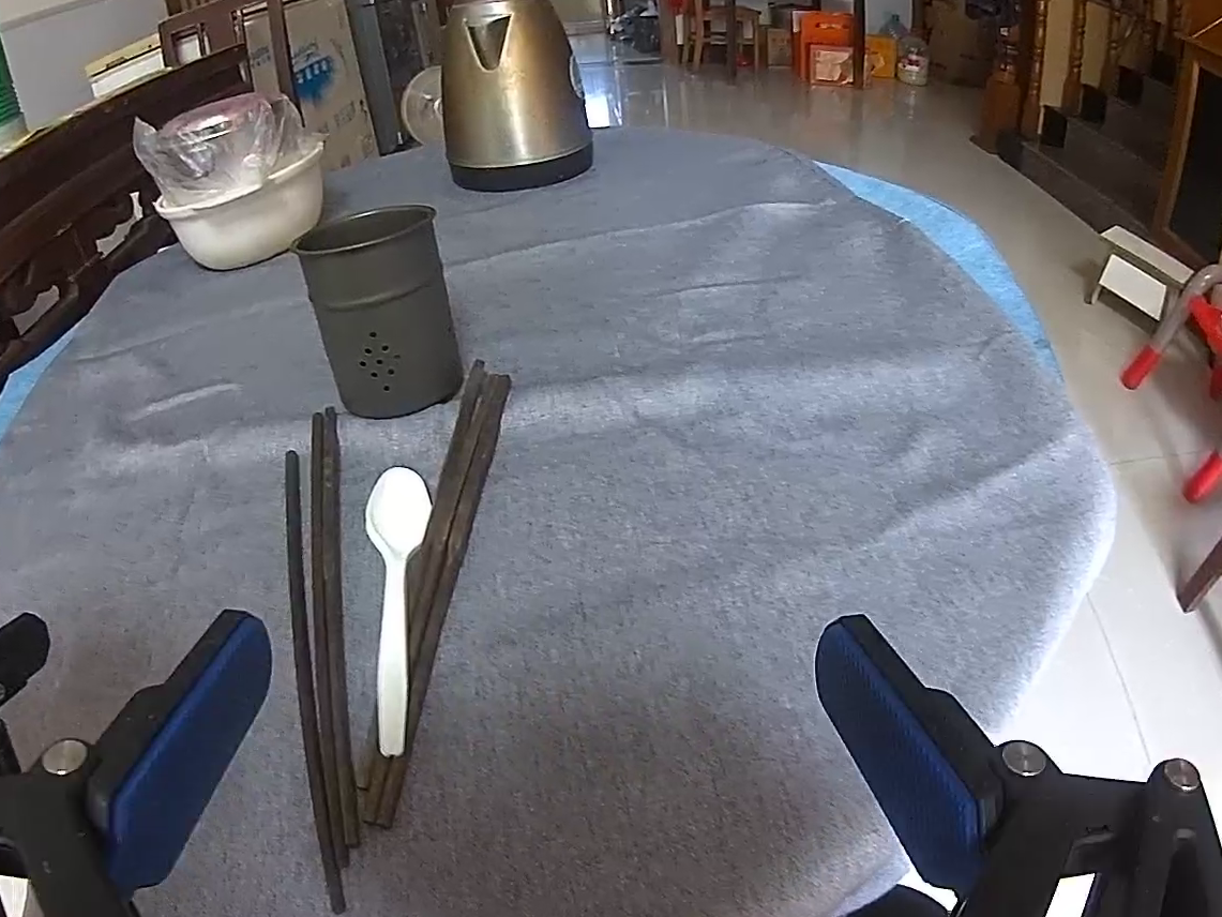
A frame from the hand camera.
Estimate the camera's range to the kettle. Use inches.
=> It's 22.3 inches away.
What's the minimum gripper opening that fits around the metal cup (inches)?
=> I'd say 2.9 inches.
How far away from the viewer does the white bowl sit (inches)?
=> 21.2 inches or so.
Given the metal cup and the white spoon, return the one closer to the camera.
=> The white spoon, it seems.
Camera distance of the table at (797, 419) (inches)?
=> Roughly 13.0 inches from the viewpoint.
